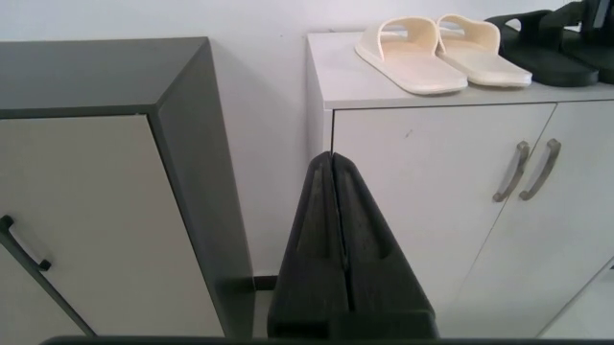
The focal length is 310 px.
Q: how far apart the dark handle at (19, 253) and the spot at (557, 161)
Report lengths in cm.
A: 74.5 centimetres
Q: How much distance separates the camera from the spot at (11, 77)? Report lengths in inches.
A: 15.8 inches
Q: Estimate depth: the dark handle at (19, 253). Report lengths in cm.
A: 42.2 centimetres
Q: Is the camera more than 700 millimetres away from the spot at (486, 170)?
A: no
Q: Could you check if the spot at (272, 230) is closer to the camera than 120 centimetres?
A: yes
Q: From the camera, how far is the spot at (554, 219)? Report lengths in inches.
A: 19.1 inches
